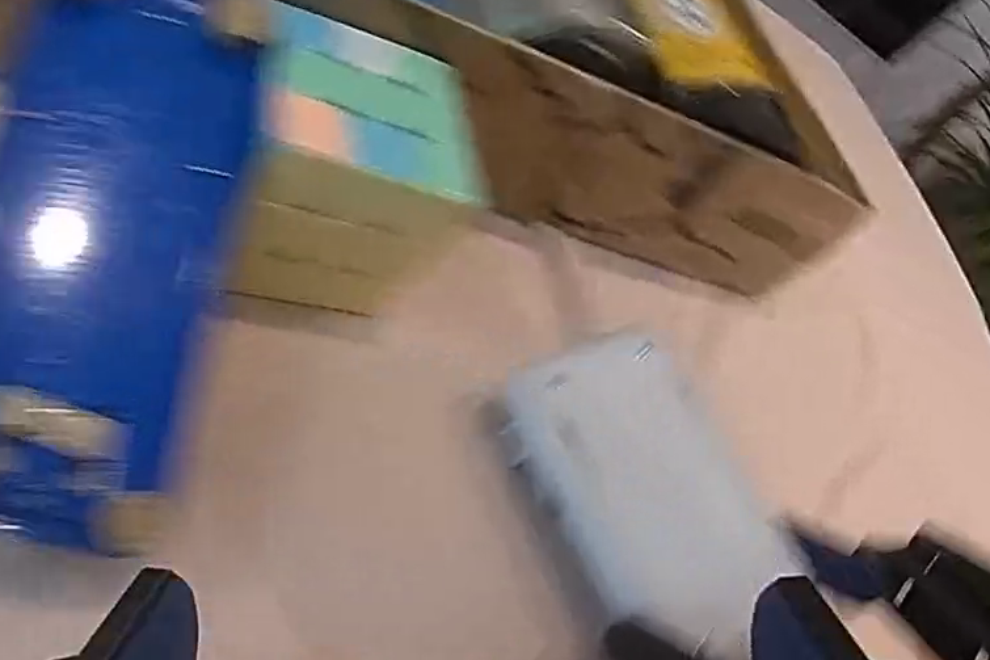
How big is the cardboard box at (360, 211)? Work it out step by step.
Physical size ≈ 8.0 cm
Endpoints: (345, 309), (387, 41)
Size in the image = √((387 - 345)² + (309 - 41)²) = 271 px
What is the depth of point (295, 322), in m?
0.23
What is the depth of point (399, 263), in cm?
22.9
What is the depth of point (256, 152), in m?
0.18
